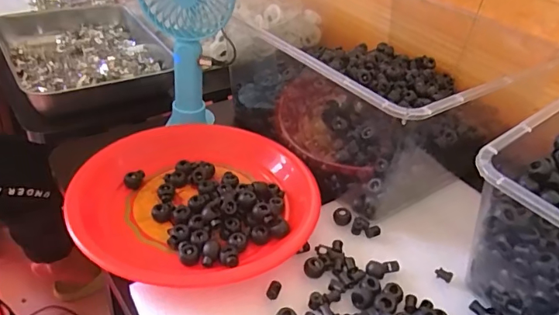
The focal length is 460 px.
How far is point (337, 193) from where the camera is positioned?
480 millimetres

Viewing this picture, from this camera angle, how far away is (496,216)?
338 millimetres

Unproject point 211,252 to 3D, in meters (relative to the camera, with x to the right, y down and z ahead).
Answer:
(-0.058, 0.080, 0.392)

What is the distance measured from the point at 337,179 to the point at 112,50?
0.415m

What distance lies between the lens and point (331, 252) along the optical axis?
0.415 m

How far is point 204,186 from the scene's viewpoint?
46.4 centimetres

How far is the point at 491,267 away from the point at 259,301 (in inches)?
7.37

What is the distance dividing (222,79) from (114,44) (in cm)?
18.3

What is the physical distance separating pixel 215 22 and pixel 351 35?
1.070 feet

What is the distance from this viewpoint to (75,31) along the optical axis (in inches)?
28.01

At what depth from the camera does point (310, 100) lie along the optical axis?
20.60 inches

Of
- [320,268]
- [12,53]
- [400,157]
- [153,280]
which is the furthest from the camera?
[12,53]

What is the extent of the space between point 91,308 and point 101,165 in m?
0.848

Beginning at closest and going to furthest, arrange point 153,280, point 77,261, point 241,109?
point 153,280 → point 241,109 → point 77,261

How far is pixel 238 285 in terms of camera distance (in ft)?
1.263

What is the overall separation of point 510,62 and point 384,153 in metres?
0.229

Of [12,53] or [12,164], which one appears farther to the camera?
[12,164]

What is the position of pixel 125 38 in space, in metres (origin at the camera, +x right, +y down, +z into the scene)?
(-0.250, -0.192, 0.736)

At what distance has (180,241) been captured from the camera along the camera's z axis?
15.87 inches

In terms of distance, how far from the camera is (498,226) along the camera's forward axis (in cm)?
34.6

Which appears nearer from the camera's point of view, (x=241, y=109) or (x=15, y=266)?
(x=241, y=109)

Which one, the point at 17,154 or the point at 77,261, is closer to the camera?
the point at 17,154

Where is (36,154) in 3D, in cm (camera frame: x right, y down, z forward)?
(-44.6, -0.5, 84.0)
